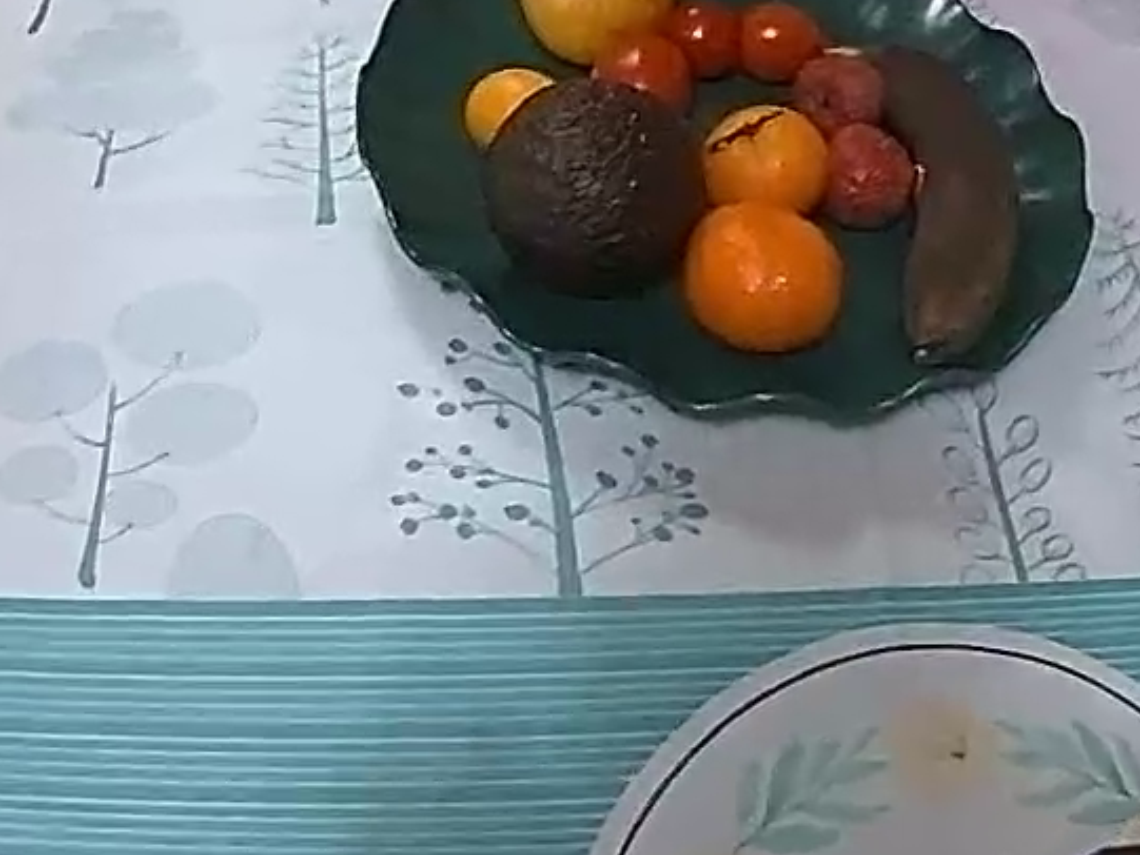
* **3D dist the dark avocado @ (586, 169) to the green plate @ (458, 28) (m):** 0.12
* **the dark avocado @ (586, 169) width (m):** 0.06
